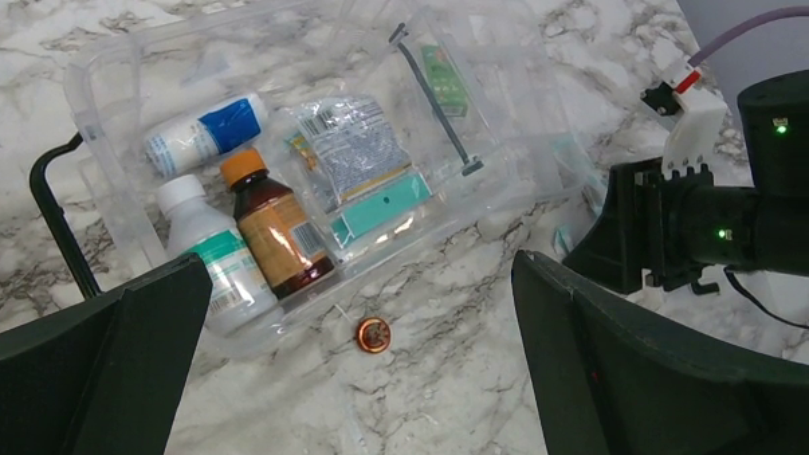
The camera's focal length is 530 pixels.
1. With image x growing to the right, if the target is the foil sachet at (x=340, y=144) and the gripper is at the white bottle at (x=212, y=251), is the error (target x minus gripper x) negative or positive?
positive
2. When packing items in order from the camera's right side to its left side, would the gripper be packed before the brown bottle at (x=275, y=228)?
yes
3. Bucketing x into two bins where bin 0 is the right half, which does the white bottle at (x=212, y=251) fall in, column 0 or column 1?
column 1
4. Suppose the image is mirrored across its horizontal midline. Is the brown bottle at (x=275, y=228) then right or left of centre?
left
